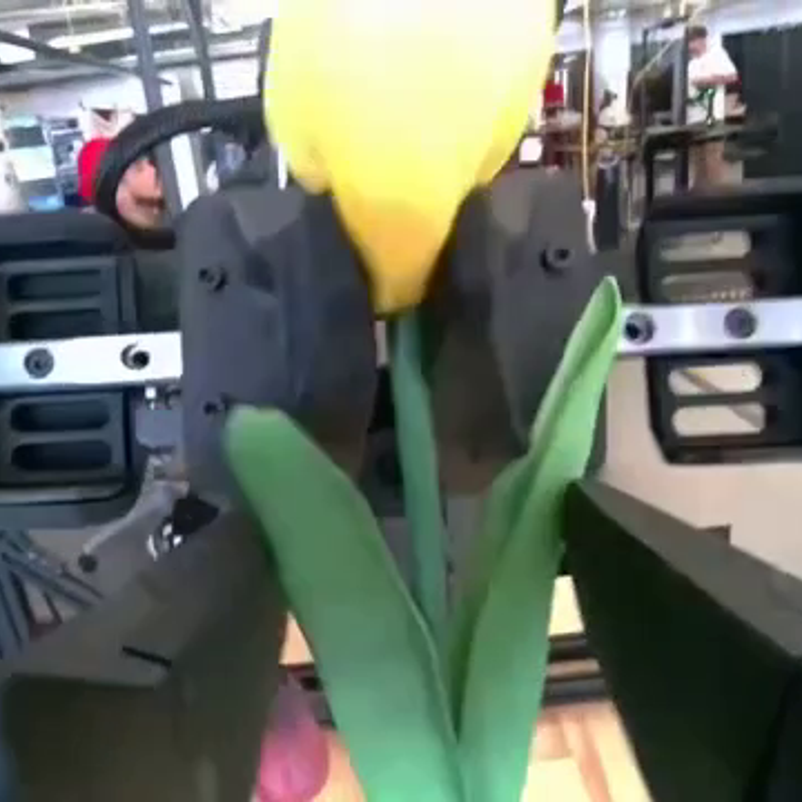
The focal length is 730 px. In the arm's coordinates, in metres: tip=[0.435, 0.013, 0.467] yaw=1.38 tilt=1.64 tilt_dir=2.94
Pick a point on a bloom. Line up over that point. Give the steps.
Bloom: at (406, 112)
Where the gripper would land: (419, 521)
Error right in the picture: about 0.003 m
Error up in the picture: about 0.004 m
Picture right, in the arm's axes = (cos(yaw), sin(yaw)) = (cos(1.38), sin(1.38)) = (0.190, 0.982)
Picture up, in the arm's axes = (-sin(yaw), cos(yaw)) = (-0.982, 0.190)
Move = error right * picture right + error up * picture up = 0.003 * (0.190, 0.982) + 0.004 * (-0.982, 0.190) = (-0.003, 0.004) m
New position = tip + move = (0.435, 0.013) + (-0.003, 0.004) = (0.432, 0.017) m
Length of the move = sqrt((-0.003)^2 + 0.004^2) = 0.005 m
Lined up before moving (within 0.02 m)? 0.005 < 0.02, so yes
